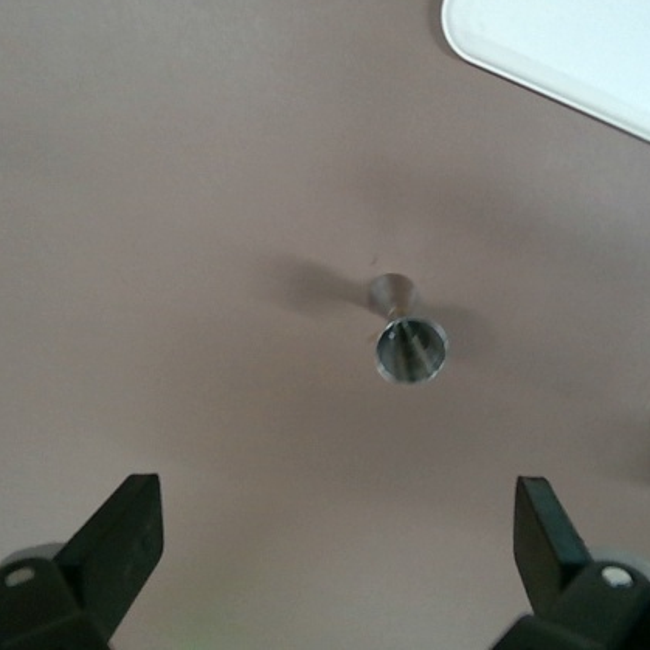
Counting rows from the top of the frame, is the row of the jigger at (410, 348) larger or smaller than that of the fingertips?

Smaller

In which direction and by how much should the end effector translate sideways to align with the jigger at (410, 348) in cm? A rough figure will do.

Right by 3 centimetres

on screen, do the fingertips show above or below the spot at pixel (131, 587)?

Above

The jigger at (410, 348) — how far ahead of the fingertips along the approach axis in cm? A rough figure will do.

24 centimetres

